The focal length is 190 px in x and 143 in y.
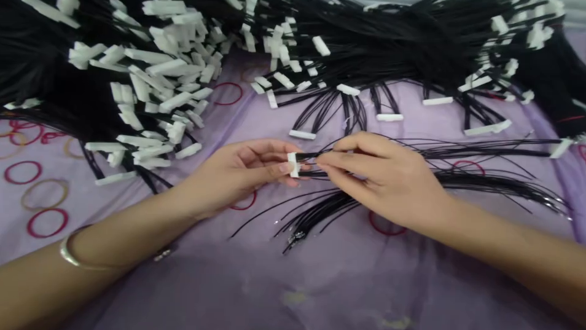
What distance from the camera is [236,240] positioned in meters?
0.214

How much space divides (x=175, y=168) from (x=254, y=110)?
0.130 meters

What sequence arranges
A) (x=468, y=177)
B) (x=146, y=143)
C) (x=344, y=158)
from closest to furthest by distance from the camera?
(x=344, y=158)
(x=146, y=143)
(x=468, y=177)

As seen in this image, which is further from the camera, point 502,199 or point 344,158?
point 502,199

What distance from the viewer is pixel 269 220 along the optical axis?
0.216 m

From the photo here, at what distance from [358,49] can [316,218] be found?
0.278 m

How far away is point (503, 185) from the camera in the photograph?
8.31 inches

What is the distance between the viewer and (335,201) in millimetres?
217

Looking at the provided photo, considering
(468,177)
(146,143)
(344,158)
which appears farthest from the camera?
(468,177)

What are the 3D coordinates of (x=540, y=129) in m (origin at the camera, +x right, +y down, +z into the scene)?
(0.319, -0.059, 0.218)

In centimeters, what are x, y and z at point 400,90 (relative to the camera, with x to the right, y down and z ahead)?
(14.8, -13.5, 23.9)

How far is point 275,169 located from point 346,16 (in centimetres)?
29.5

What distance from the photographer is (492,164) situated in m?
0.217

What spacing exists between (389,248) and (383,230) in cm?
2.2

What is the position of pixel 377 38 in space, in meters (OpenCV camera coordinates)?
(0.110, -0.217, 0.214)

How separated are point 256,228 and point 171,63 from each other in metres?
0.220

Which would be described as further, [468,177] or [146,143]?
[468,177]

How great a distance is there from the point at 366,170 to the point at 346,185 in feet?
0.100

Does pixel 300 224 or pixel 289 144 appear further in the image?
pixel 300 224

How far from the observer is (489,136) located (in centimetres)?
22.3

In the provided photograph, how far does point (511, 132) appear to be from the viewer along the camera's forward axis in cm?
22.2

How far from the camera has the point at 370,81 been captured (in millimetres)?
234

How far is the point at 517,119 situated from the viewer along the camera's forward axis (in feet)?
0.735
